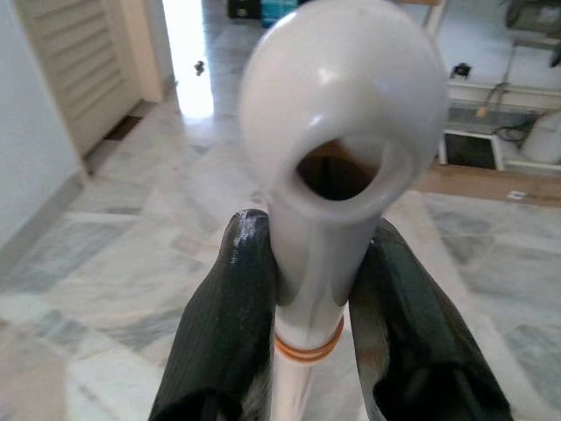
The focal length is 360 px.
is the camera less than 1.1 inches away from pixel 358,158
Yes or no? no
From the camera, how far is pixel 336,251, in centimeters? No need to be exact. 7 centimeters
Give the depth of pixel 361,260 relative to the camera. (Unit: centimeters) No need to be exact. 8 centimeters
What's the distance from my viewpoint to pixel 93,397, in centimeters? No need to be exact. 79 centimeters
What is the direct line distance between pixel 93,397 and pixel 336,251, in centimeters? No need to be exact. 94 centimeters
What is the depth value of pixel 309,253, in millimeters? 70 millimeters
